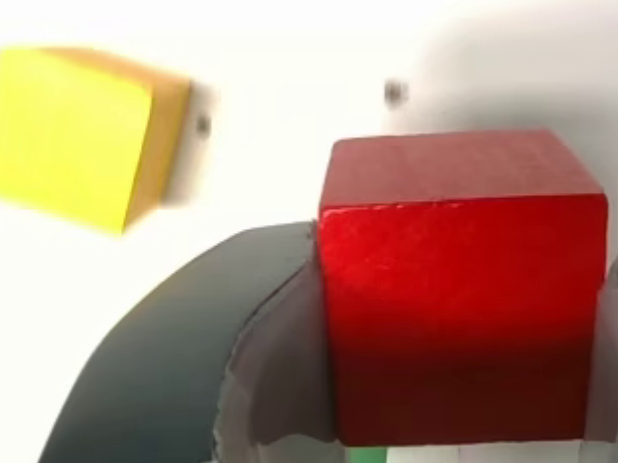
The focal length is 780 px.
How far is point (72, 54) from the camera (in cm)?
20.4
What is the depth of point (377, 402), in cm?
11.5
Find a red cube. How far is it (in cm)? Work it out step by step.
Pixel: (461, 240)
Edges: (326, 291), (601, 284)
Apparent size = √((601 - 326)² + (291 - 284)²) = 275 px
True size ≈ 3.7 cm
Depth = focal length × true size / apparent size = 780 × 3.7 / 275 = 10.5 cm
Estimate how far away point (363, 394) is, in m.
0.114
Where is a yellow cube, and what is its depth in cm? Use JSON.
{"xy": [80, 120], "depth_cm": 19.3}
